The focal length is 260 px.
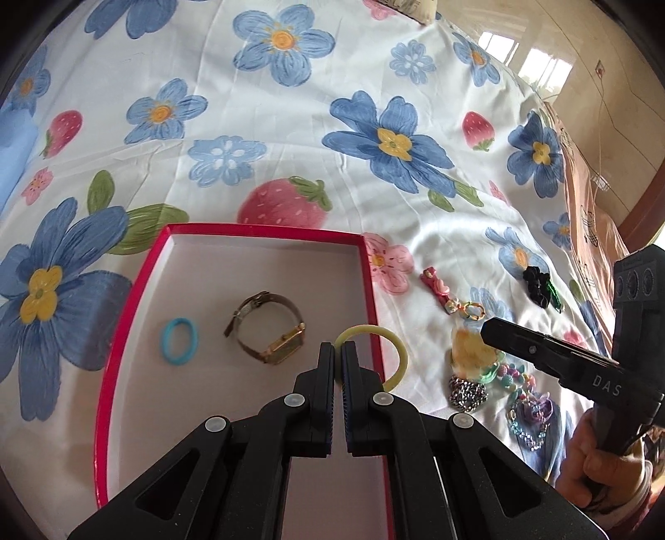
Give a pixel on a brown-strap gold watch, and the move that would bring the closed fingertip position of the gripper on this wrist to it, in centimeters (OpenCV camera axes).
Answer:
(270, 328), offset (-5.5, 0.2, 7.9)

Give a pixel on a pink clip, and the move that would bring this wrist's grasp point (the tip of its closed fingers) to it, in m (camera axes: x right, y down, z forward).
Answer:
(434, 285), offset (0.110, -0.034, 0.142)

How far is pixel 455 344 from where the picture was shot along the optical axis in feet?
0.78

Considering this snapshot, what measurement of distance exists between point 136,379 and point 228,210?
0.21m

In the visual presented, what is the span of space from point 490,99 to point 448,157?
0.832 feet

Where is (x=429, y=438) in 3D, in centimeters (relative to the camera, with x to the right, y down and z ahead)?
(2.8, 4.7, 6.5)

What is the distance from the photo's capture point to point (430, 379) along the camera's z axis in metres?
0.21

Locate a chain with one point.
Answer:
[468, 391]

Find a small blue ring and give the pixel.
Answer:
(179, 341)

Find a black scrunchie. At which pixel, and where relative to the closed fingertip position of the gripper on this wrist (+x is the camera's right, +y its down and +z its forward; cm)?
(536, 285), offset (31.6, -3.4, 18.5)

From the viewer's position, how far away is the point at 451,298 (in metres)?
0.27

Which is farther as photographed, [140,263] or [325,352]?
[140,263]

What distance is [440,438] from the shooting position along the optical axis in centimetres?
6.4

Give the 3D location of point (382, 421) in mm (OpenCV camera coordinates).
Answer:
(15, 44, 73)

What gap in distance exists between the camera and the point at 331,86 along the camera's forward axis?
14.11 inches

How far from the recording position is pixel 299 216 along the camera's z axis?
0.29 m

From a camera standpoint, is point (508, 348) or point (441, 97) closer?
point (508, 348)

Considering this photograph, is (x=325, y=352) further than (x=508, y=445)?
No

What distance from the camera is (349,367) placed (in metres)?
0.10

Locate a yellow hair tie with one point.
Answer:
(402, 353)

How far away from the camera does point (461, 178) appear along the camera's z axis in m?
0.47

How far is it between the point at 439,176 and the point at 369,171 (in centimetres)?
17.1

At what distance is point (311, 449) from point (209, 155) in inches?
14.38
